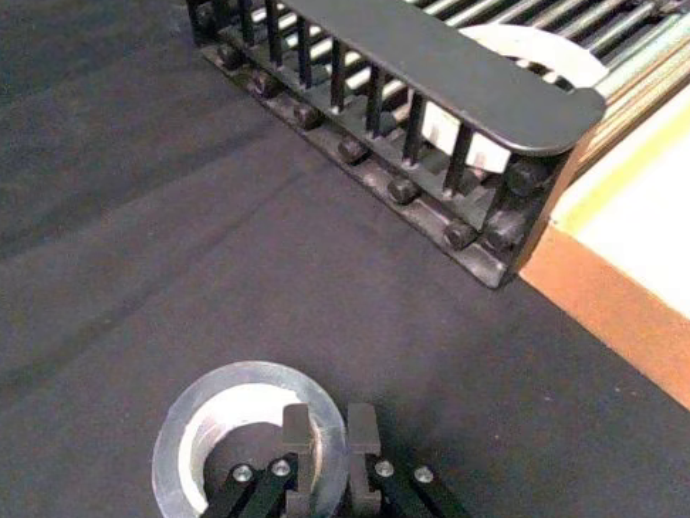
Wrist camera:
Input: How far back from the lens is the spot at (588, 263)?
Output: 200 millimetres.
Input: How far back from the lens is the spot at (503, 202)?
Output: 199 millimetres.
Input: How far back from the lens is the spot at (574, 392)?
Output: 204 millimetres.
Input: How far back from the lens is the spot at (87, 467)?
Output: 188 millimetres.
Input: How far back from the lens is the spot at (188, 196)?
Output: 256 millimetres.
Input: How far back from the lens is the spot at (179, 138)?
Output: 278 millimetres.
